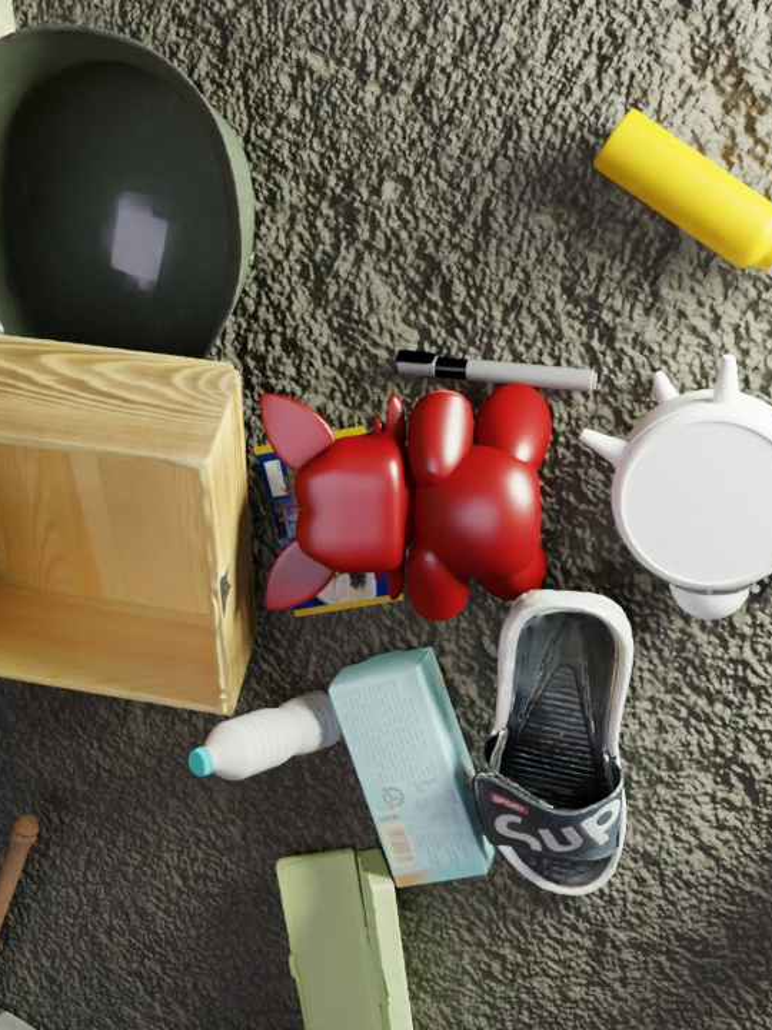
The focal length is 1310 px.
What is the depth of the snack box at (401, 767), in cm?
99.5
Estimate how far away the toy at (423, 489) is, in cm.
90.0
